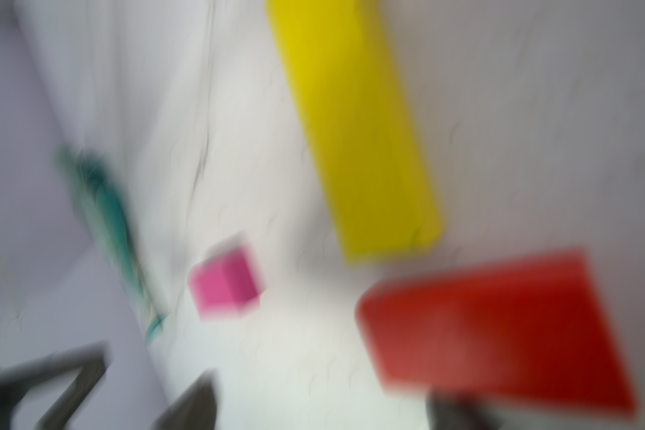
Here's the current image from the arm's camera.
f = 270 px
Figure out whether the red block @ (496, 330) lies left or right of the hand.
right

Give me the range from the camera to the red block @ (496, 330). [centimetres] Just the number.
6.5

